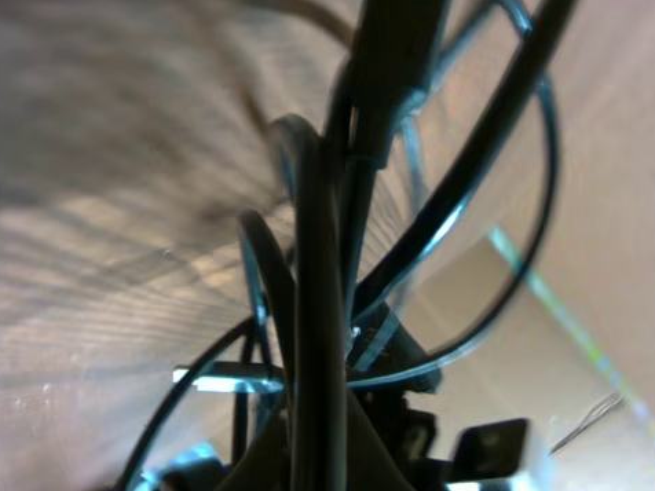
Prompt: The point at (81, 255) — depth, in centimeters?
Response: 11.5 centimeters

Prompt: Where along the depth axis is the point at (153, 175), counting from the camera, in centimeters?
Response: 10.7 centimeters

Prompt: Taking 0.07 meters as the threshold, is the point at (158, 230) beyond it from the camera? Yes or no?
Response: Yes

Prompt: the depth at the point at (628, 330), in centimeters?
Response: 74.0 centimeters

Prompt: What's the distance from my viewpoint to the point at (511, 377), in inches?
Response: 37.8 inches

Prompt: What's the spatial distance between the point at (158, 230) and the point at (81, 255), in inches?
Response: 0.8 inches

